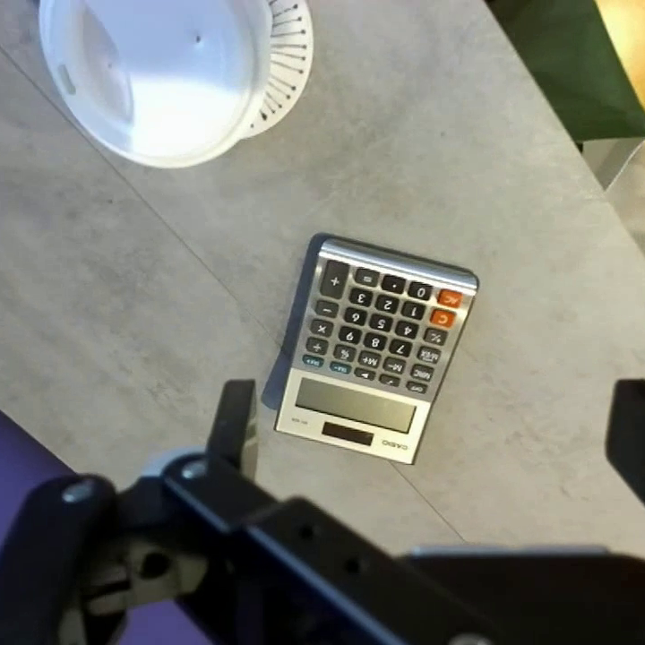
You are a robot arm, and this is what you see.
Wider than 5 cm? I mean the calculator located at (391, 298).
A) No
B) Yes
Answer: B)
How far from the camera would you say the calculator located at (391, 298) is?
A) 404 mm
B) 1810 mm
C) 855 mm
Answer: A)
